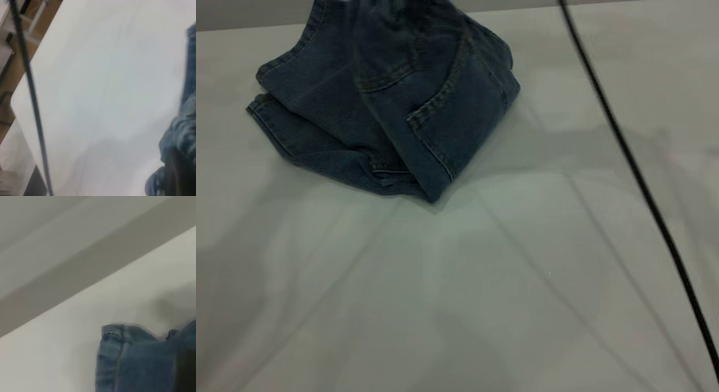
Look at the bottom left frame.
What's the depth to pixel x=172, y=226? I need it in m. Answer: 0.418
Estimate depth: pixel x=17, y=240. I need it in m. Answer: 0.441
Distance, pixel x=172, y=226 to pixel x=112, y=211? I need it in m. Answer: 0.059
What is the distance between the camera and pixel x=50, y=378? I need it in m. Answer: 0.416
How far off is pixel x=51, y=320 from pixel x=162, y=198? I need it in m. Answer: 0.151
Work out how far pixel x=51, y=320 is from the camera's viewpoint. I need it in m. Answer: 0.425
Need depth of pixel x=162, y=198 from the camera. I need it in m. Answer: 0.433
